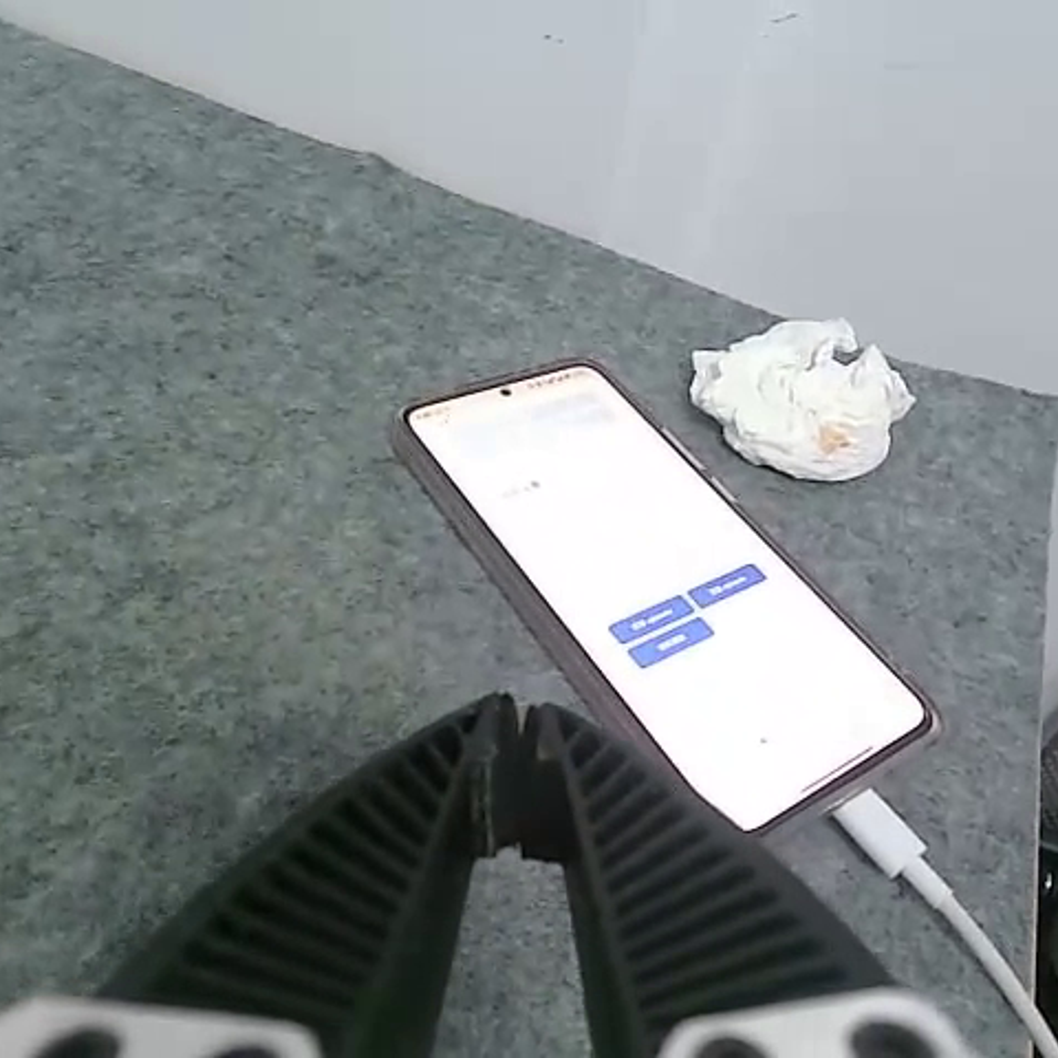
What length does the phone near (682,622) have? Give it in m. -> 0.153 m.
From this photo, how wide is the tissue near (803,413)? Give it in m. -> 0.075 m.
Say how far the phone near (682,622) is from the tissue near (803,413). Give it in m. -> 0.099 m.
